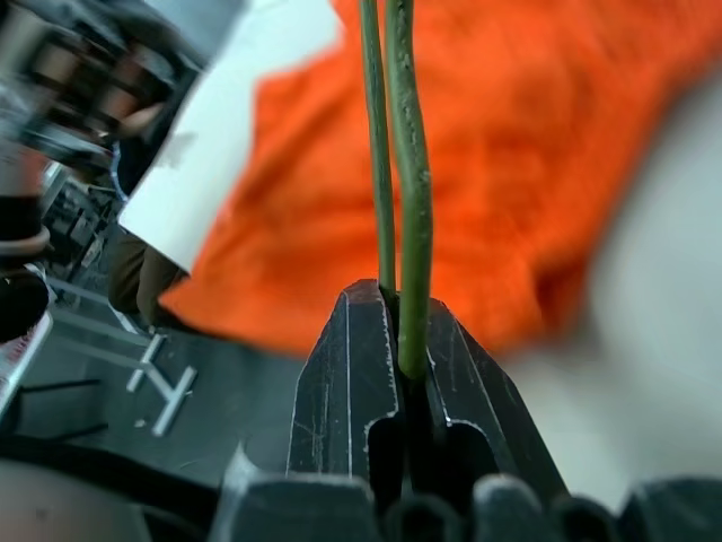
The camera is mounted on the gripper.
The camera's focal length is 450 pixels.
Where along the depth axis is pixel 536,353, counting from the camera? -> Close to 17.0 cm.
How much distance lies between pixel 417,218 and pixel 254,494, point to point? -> The distance is about 3.8 cm.
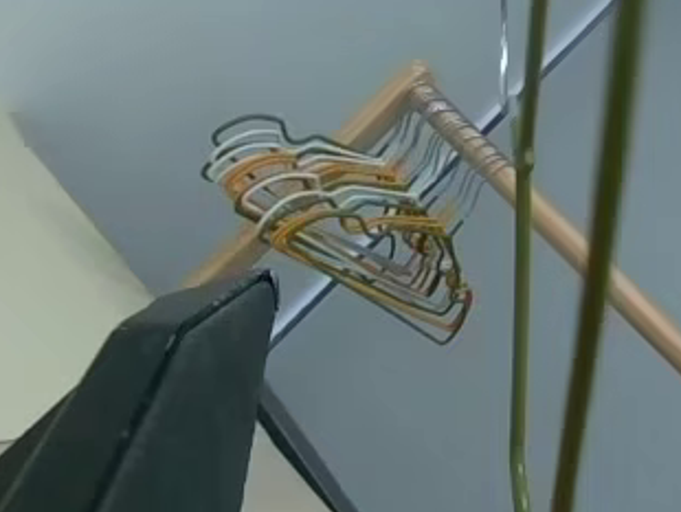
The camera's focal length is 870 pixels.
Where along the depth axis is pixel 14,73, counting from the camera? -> Close to 81.0 cm.
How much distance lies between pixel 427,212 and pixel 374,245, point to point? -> The distance is about 6.0 cm.
